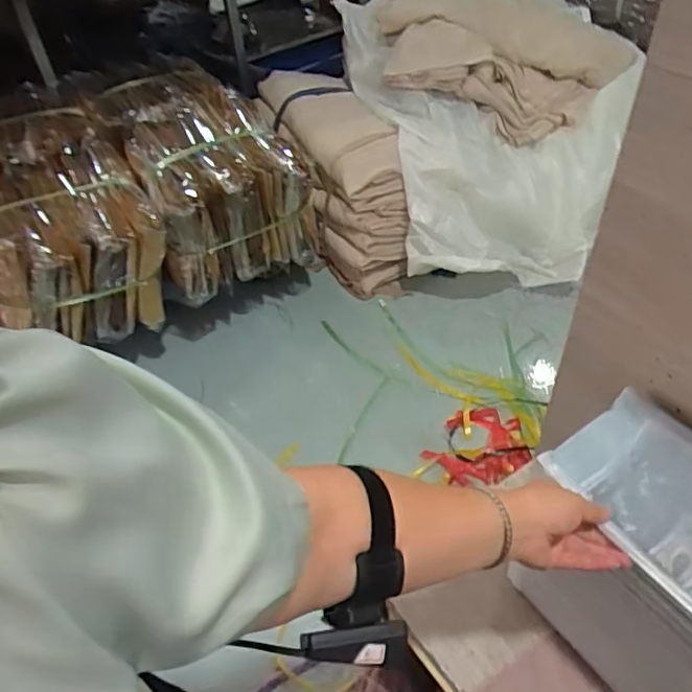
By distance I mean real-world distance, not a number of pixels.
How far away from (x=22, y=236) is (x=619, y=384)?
1.14 m

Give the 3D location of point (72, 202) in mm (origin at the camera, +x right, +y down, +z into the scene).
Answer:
(-575, -302, 1315)

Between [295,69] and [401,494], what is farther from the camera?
[295,69]

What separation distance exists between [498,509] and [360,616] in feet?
0.44

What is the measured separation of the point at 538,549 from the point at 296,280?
1.24 meters

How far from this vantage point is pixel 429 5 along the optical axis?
1665 mm

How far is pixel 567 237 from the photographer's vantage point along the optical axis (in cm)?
148.8

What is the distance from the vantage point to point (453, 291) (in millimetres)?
1595

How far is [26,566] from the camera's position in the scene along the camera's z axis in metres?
0.19

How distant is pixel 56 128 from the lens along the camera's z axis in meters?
1.57

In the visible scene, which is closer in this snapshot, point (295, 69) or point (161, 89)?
point (161, 89)

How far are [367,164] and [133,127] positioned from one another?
0.56 metres

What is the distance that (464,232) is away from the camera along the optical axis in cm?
148.7

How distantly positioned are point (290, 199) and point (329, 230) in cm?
27.4

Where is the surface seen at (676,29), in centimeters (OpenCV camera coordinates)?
(24.8, -23.7, 47.0)

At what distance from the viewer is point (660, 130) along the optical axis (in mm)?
518

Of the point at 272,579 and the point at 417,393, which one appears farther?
the point at 417,393

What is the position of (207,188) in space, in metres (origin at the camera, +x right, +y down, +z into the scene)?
(-0.294, -0.334, 1.327)

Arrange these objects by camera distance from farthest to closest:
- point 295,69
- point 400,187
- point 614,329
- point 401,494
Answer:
point 295,69 > point 400,187 > point 614,329 > point 401,494

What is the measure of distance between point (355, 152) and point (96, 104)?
733 mm

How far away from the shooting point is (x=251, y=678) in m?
1.00

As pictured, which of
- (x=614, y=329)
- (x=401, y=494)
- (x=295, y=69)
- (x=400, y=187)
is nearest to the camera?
(x=401, y=494)

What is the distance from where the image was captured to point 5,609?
0.623ft
